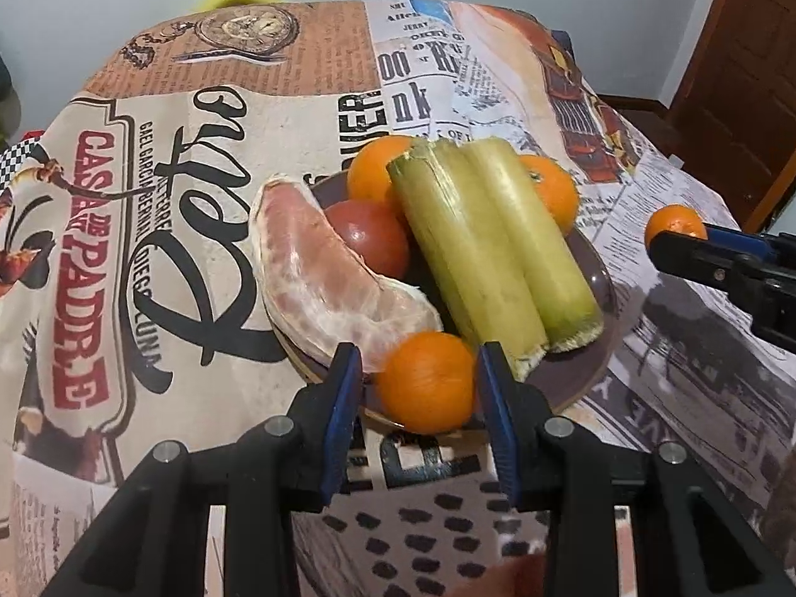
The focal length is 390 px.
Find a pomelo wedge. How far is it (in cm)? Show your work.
Pixel: (327, 277)
Endpoints: (282, 333), (356, 252)
Apparent size = √((356 - 282)² + (333 - 252)²) = 110 px
Actual size ≈ 4.6 cm
Distance = focal length · actual size / apparent size = 390 · 4.6 / 110 = 16.3 cm
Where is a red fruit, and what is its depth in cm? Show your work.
Pixel: (370, 237)
Endpoints: (344, 200), (408, 266)
Apparent size = √((408 - 344)² + (266 - 200)²) = 92 px
Actual size ≈ 4.3 cm
Distance = focal length · actual size / apparent size = 390 · 4.3 / 92 = 18.2 cm
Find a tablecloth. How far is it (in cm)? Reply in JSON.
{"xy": [107, 290], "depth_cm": 17.6}
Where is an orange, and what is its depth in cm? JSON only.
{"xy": [426, 380], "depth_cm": 12.9}
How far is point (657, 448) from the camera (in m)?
0.07
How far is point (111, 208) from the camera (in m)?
0.22
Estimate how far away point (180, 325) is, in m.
0.17
